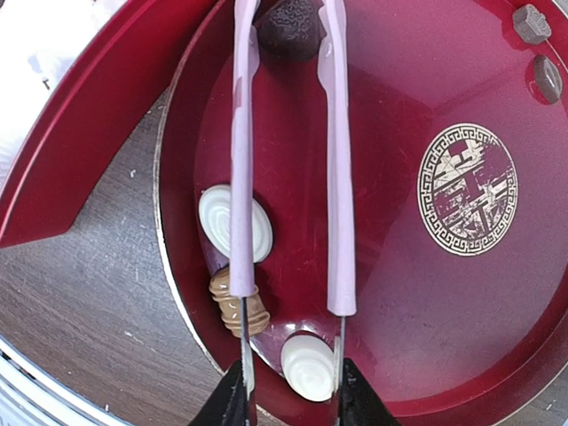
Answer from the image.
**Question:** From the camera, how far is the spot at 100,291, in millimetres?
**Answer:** 137 millimetres

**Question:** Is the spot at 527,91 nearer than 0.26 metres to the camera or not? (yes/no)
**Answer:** yes

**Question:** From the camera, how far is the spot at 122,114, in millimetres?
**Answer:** 114 millimetres

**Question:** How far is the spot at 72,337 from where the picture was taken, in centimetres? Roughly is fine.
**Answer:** 14 centimetres

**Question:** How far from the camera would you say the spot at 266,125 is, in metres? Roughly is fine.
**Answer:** 0.13 metres

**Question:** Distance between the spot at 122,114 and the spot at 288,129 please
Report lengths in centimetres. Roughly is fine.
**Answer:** 8 centimetres

